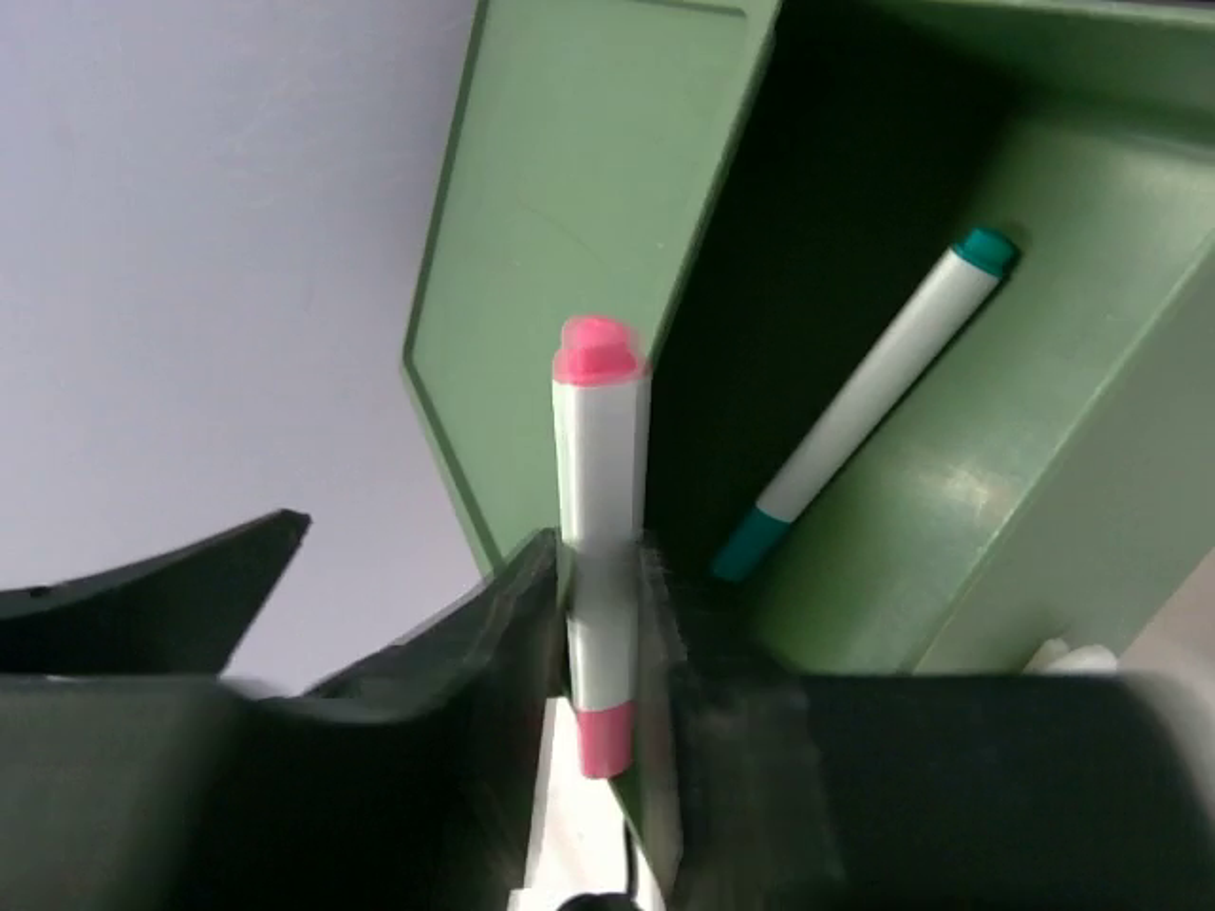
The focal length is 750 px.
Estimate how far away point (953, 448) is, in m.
0.18
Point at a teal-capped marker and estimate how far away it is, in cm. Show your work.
Position in the image: (864, 409)
Edge pixels: (712, 572), (1000, 236)
Size in pixels = √((1000 - 712)² + (572 - 236)²) = 443 px
True size ≈ 11.9 cm
Depth = focal length × true size / size in pixels = 750 × 11.9 / 443 = 20.1 cm
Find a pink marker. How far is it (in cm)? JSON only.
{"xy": [600, 456], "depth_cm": 12.2}
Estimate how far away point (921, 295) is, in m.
0.17
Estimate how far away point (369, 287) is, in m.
0.41
